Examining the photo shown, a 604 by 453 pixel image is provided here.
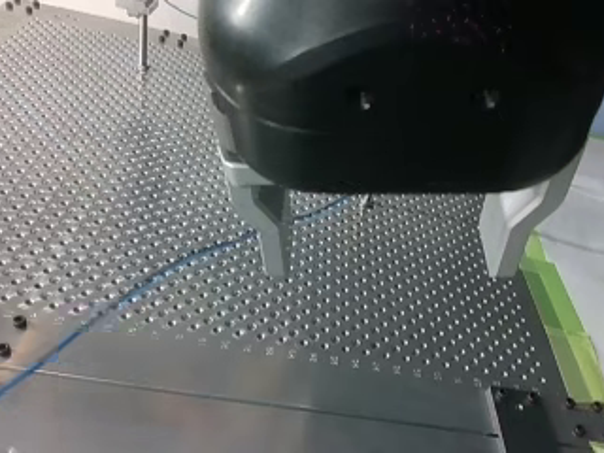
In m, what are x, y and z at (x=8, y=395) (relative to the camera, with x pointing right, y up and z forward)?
(-0.218, -0.126, 0.442)

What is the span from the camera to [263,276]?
1.946 ft

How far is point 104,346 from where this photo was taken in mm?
492

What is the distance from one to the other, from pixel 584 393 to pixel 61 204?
0.567 m

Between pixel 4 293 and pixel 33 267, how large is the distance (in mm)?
38

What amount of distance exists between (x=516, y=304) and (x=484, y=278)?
4.8 centimetres

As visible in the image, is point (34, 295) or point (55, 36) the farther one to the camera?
point (55, 36)

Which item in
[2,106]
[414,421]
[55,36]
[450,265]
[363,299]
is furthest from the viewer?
[55,36]

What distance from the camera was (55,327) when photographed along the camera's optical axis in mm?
498

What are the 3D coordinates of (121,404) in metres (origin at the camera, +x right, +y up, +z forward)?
(-0.139, -0.138, 0.452)

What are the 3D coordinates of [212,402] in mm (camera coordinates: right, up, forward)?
(-72, -143, 467)

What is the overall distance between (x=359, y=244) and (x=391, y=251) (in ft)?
0.128

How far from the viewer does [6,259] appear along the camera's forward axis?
549 millimetres

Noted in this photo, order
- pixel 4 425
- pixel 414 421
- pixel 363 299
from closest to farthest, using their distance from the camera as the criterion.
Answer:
pixel 4 425 < pixel 414 421 < pixel 363 299

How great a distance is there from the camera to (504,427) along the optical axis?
0.493 m

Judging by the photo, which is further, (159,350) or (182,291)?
(182,291)

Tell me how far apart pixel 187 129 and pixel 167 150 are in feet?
0.203

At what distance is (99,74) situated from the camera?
86.0 centimetres

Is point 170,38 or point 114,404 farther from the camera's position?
point 170,38

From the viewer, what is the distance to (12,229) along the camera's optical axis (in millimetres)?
582

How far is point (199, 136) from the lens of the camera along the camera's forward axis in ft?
2.566

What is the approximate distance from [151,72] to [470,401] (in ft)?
2.196

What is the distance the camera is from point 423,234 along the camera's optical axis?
0.705 meters
